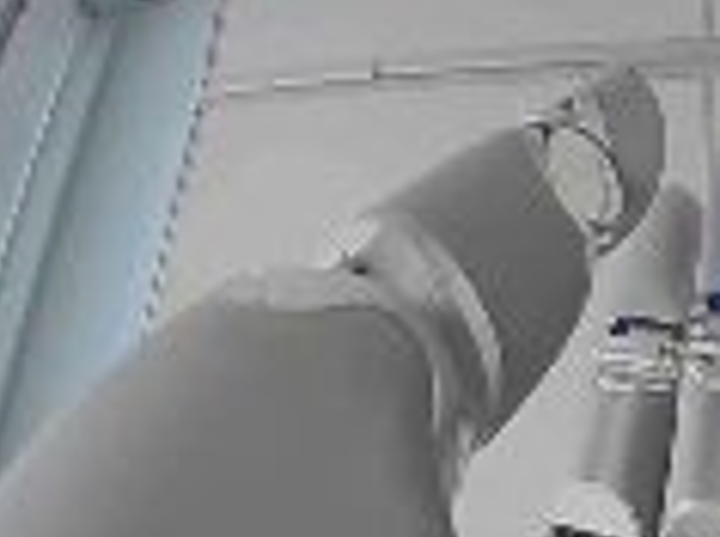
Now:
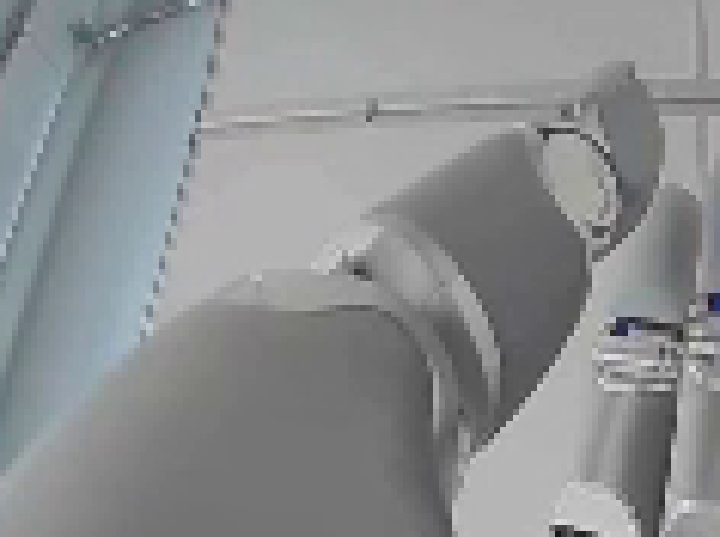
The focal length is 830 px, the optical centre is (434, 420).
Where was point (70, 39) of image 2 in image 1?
[74, 11]
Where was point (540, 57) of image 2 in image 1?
[544, 19]
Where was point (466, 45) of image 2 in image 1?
[470, 8]
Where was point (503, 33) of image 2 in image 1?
out of view
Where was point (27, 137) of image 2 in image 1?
[32, 111]
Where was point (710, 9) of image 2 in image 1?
out of view
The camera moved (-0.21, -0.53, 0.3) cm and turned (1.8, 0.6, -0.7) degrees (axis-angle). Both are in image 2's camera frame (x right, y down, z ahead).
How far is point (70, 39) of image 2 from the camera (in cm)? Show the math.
In image 1: (74, 11)
Lens distortion: too large to triangulate
Estimated depth ~ 212.7 cm
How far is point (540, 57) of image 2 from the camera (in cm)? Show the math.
In image 1: (544, 19)
Lens distortion: too large to triangulate
Estimated depth ~ 124.5 cm
